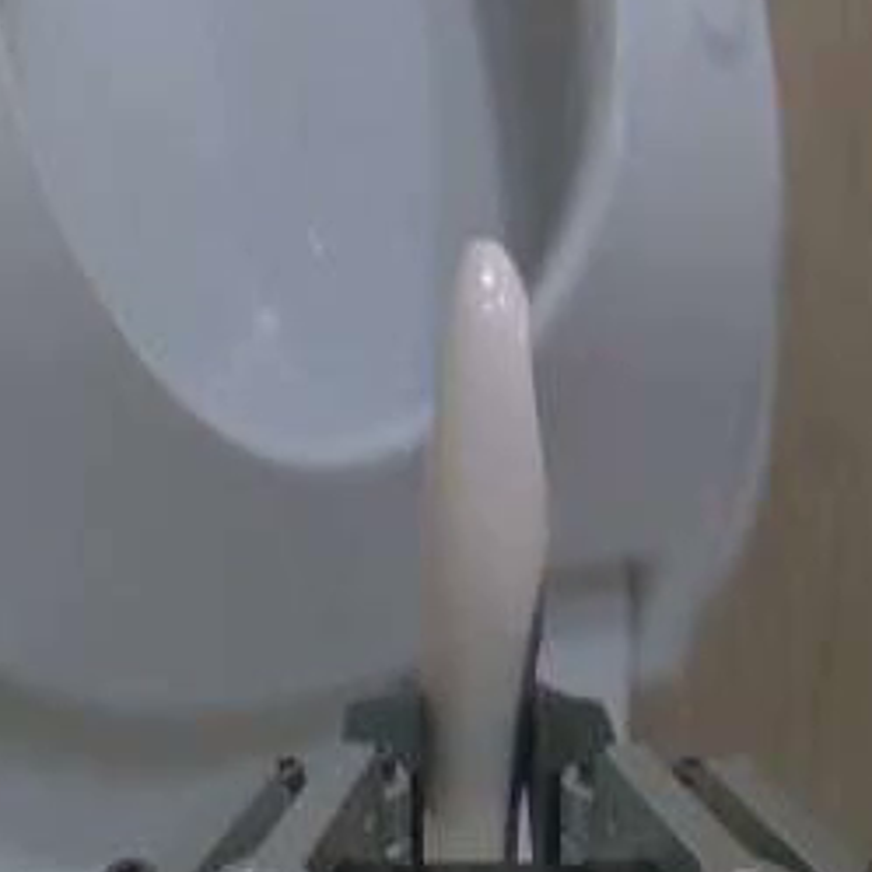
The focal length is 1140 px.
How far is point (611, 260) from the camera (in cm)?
36.1
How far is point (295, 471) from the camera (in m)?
0.303
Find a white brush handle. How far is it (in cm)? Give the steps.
Position in the image: (485, 457)
Endpoints: (427, 550), (543, 553)
Size in pixels = √((543 − 427)² + (553 − 550)²) = 116 px
True size ≈ 1.8 cm
Distance from the camera = focal length × true size / size in pixels = 1140 × 1.8 / 116 = 17.7 cm
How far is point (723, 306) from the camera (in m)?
0.394
